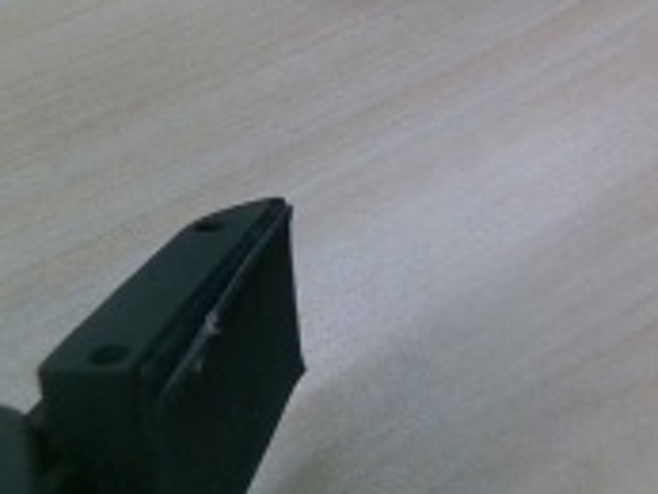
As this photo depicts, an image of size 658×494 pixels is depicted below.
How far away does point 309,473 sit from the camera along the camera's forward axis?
0.418ft

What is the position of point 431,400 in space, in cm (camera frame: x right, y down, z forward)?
(1.6, 2.4, 13.1)

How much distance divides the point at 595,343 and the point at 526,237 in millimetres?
22

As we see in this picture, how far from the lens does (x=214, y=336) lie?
79 mm

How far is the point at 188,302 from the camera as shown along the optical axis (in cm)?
7.9

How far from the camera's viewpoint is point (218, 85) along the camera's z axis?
0.15m

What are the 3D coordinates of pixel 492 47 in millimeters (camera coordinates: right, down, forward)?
(32, -39, 157)

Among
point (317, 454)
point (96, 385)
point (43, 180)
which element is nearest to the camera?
point (96, 385)

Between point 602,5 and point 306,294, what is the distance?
0.09 meters

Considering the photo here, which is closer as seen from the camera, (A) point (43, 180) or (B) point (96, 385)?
(B) point (96, 385)

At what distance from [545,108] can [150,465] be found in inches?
4.20

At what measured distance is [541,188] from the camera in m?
0.14

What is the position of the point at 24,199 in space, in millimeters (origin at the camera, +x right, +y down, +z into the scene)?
(-48, -8, 148)

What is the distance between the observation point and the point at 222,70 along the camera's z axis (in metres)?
0.16

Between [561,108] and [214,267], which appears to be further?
[561,108]

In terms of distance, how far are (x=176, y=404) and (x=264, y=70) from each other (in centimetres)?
9.5

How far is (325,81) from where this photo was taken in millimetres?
155

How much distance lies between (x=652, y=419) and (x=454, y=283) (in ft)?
0.13

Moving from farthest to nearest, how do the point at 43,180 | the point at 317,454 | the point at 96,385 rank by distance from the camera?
the point at 43,180 → the point at 317,454 → the point at 96,385

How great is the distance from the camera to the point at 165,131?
0.499 feet

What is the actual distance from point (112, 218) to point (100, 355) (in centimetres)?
7.6

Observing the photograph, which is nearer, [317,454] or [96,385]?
[96,385]

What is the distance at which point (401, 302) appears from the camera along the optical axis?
138mm
